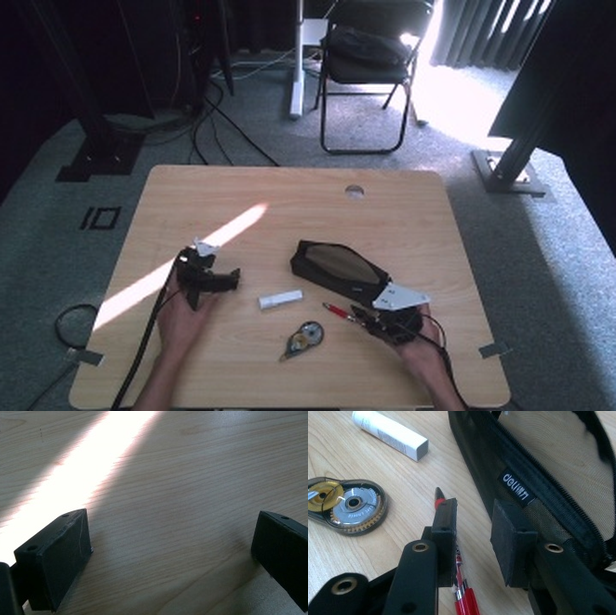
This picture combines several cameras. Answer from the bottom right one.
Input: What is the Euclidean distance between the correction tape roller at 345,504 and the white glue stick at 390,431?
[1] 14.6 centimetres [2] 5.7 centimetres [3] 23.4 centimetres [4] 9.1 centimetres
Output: 4
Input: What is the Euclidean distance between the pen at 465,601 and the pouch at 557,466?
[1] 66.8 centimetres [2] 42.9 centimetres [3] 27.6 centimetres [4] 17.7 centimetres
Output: 4
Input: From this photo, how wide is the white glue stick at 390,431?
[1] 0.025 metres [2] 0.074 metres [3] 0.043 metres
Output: 1
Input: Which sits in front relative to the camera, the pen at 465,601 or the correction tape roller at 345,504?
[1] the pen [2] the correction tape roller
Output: 1
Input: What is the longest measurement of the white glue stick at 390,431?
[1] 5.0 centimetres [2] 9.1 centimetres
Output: 2
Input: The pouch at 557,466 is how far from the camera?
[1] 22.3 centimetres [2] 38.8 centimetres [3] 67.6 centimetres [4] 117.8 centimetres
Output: 1
